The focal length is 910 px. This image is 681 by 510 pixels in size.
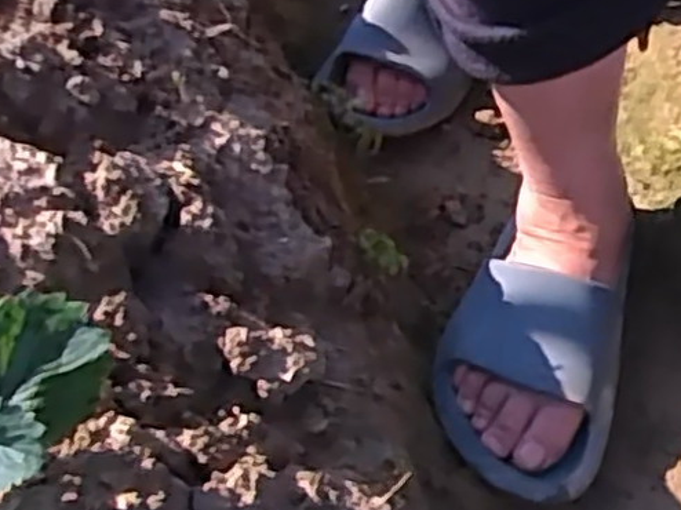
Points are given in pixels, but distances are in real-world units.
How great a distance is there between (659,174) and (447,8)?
0.801ft

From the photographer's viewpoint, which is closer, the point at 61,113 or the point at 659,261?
the point at 61,113

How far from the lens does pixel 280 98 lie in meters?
0.62

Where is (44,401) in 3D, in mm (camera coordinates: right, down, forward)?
(-92, 46, 285)

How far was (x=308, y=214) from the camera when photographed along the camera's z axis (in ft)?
1.70

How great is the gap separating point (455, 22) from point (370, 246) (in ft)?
0.51

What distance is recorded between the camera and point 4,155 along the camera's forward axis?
0.41m

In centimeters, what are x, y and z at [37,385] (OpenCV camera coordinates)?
(-9.4, 4.1, 28.6)

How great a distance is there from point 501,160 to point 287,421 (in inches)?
16.38

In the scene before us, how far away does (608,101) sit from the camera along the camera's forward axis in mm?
541

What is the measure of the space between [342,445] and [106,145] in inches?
7.28

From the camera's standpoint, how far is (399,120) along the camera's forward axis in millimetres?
776

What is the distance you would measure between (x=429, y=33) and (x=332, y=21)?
0.12 metres

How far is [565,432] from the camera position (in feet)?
1.82

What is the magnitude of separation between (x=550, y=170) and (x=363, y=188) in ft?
0.64

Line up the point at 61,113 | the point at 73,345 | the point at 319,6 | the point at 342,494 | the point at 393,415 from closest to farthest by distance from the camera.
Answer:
the point at 73,345 < the point at 342,494 < the point at 61,113 < the point at 393,415 < the point at 319,6

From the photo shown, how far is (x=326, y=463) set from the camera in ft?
1.34

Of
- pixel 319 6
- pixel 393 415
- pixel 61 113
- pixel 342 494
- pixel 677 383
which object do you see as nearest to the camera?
pixel 342 494

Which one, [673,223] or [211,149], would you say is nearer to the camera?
[211,149]

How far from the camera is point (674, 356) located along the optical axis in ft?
1.98

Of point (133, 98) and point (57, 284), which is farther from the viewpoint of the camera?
point (133, 98)

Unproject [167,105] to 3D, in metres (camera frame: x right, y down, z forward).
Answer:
(-0.093, -0.080, 0.498)

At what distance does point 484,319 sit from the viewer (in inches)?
23.48
